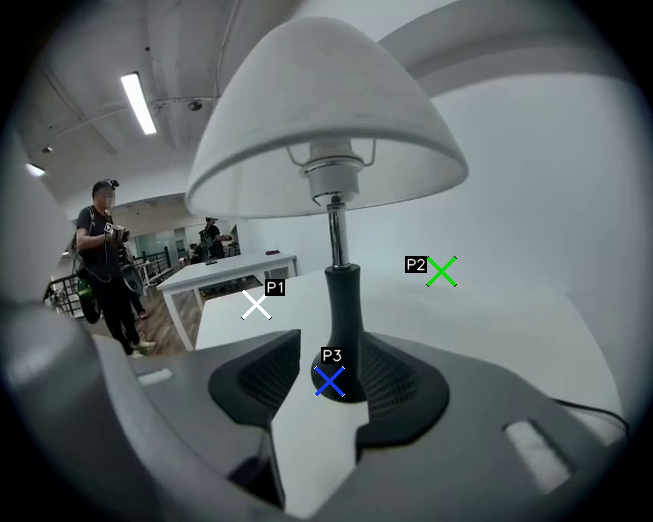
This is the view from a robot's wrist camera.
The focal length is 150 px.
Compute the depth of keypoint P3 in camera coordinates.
13.7 centimetres.
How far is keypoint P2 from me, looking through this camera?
38.5 centimetres.
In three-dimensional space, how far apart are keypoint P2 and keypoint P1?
51.8 centimetres.
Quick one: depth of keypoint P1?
37.0 centimetres.
